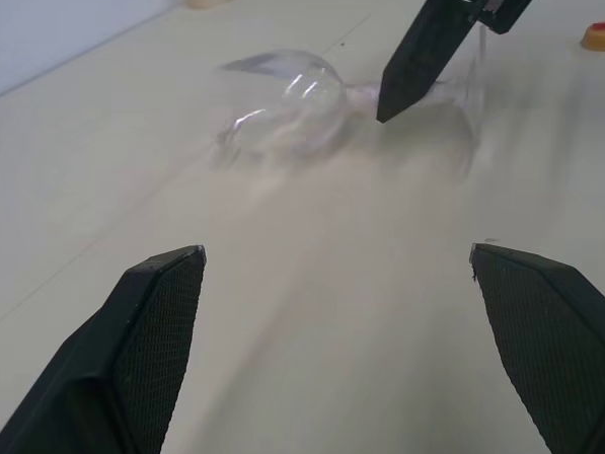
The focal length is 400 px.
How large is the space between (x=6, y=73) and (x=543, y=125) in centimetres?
64.8

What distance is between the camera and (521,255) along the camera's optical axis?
86 mm

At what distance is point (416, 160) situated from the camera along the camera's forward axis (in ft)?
0.88

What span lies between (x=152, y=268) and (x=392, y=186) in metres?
0.20

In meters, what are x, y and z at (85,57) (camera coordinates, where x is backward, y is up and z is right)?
(-0.606, 0.261, -0.333)

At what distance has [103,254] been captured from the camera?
0.27m

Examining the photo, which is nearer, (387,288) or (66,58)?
(387,288)

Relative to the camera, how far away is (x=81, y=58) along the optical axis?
1.982ft

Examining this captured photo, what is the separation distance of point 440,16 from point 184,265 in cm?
18.7

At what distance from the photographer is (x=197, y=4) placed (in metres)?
0.65

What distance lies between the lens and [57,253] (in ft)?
0.92

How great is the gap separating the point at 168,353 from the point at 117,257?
0.702 feet

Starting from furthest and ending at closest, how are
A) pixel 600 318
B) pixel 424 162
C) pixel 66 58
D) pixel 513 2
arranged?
pixel 66 58 → pixel 424 162 → pixel 513 2 → pixel 600 318

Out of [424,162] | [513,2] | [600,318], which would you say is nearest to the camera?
[600,318]

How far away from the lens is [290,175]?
29.0 centimetres

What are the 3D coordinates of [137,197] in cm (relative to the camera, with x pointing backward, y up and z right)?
(-31.0, 2.3, -12.9)

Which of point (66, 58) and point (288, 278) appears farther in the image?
point (66, 58)

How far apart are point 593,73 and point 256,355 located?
12.74 inches

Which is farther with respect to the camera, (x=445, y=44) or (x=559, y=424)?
(x=445, y=44)

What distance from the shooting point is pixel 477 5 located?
19.4 centimetres

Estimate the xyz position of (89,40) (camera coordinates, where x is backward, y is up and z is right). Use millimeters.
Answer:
(-609, 290, -329)

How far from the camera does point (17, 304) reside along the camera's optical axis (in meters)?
0.25

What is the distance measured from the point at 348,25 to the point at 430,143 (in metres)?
0.26
